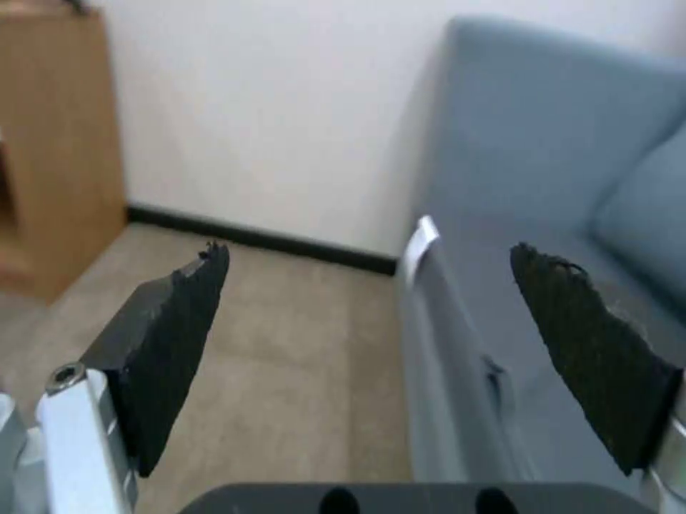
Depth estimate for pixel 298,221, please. 104.8 cm.
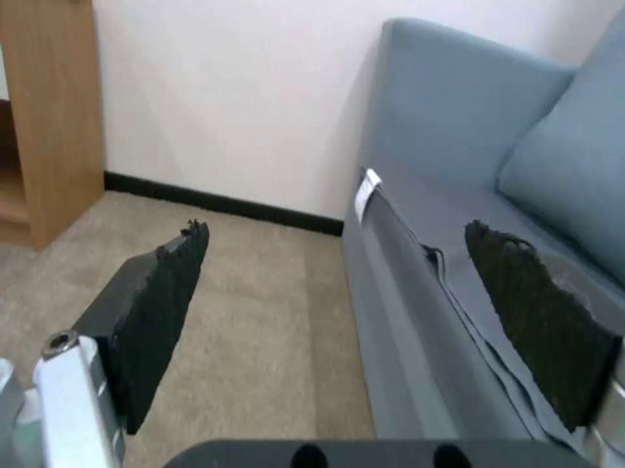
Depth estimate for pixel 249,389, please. 63.7 cm.
